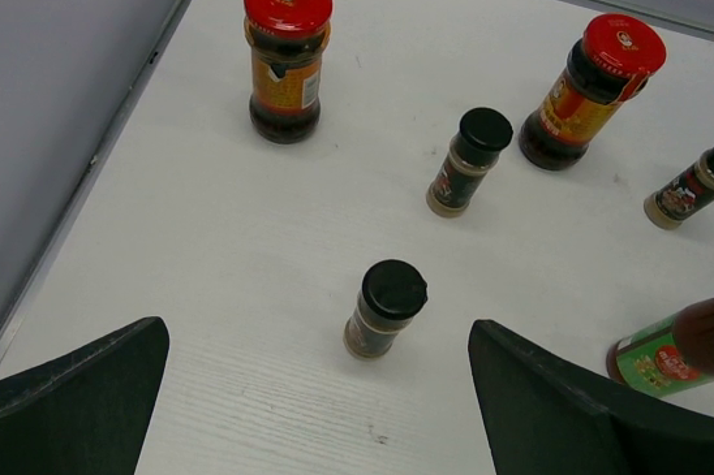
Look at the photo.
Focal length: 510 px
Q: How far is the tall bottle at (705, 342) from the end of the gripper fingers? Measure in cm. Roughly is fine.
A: 31 cm
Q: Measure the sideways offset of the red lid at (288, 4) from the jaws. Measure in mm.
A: 32 mm left
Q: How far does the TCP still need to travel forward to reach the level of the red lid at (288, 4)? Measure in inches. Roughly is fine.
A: 12 in
